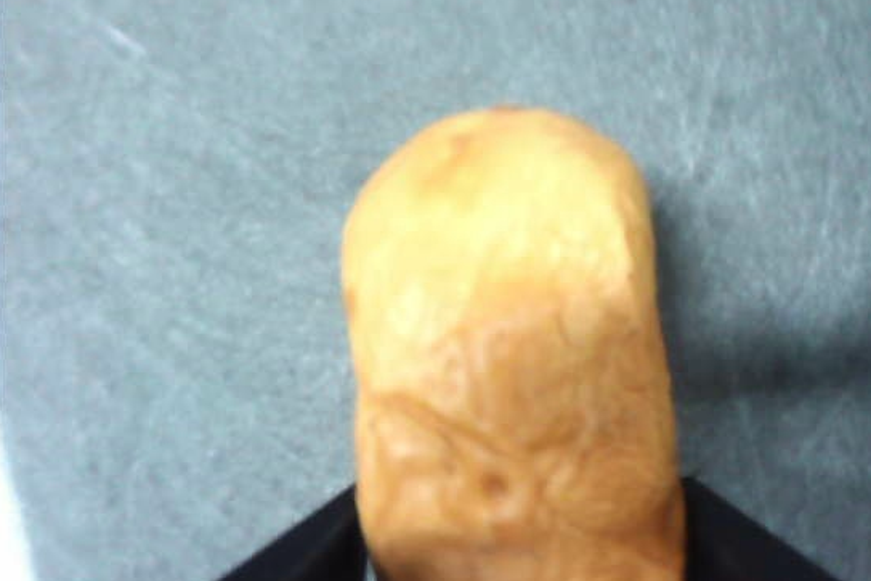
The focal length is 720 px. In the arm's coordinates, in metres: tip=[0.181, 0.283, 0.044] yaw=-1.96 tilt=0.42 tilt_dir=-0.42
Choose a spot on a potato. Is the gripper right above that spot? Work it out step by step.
Potato: pixel (509, 384)
Spot straight below the gripper: (527, 505)
Error right in the picture ~ -0.004 m
Error up in the picture ~ 0.021 m
Picture right, in the arm's axes = (cos(yaw), sin(yaw)) = (cos(-1.96), sin(-1.96)) = (-0.379, -0.925)
Picture up, in the arm's axes = (-sin(yaw), cos(yaw)) = (0.925, -0.379)
Move = error right * picture right + error up * picture up = -0.004 * (-0.379, -0.925) + 0.021 * (0.925, -0.379) = (0.021, -0.004) m
New position = tip + move = (0.181, 0.283) + (0.021, -0.004) = (0.202, 0.279) m
Distance to move = sqrt(0.021**2 + (-0.004)**2) = 0.021 m
Lined up (within 0.02 m)? 0.021 >= 0.02, so no
